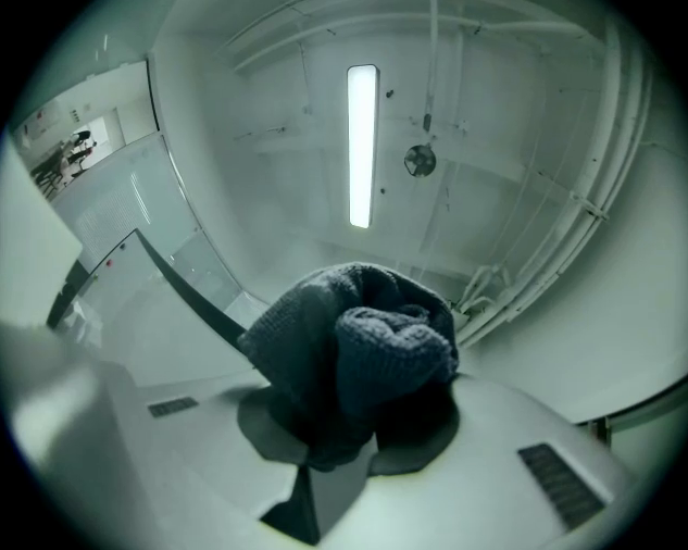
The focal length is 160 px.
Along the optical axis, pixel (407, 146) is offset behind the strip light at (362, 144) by 0.45 m.
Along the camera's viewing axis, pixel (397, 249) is 2.39 m out.
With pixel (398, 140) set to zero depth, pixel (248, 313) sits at 1.06 m.
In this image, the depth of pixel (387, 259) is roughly 2.60 m.
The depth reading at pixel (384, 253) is 2.56 m.
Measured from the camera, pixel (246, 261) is 2.58 m away.
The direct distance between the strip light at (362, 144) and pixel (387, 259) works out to 1.90 m.
